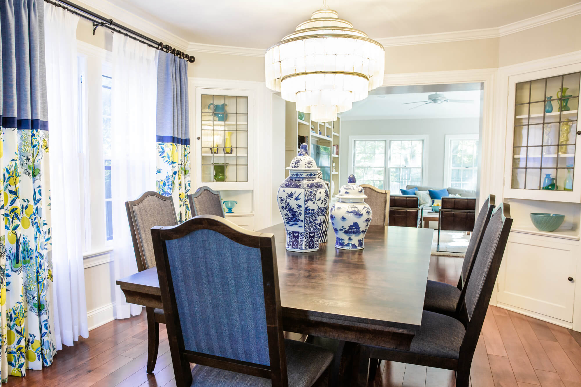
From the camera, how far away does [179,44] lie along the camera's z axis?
142 inches

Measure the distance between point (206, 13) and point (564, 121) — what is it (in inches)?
119

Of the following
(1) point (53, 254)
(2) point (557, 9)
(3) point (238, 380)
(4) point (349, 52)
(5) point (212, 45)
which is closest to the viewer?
(3) point (238, 380)

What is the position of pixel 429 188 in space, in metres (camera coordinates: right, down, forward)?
(3.34, -0.11, 8.73)

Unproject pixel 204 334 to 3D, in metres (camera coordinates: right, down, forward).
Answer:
(-0.27, 0.44, 1.13)

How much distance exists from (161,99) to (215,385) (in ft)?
8.85

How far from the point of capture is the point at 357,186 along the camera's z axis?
191 centimetres

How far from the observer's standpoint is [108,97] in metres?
2.97

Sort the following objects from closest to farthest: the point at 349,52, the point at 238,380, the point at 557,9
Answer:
the point at 238,380
the point at 349,52
the point at 557,9

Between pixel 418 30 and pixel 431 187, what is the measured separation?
621 centimetres

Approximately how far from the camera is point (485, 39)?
3.30m

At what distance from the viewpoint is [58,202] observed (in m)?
2.39

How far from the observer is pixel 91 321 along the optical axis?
2.75 meters

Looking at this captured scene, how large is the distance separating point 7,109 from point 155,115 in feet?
4.32

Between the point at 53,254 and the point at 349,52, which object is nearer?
the point at 349,52

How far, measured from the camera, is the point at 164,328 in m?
2.72

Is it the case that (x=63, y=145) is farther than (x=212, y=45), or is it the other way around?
(x=212, y=45)

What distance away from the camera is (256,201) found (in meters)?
4.02

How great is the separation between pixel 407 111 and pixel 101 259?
24.7 ft

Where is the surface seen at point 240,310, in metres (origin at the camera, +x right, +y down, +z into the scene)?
(-0.14, 0.34, 1.05)

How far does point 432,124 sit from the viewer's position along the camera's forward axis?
910 cm

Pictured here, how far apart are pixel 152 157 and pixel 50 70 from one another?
1.04m
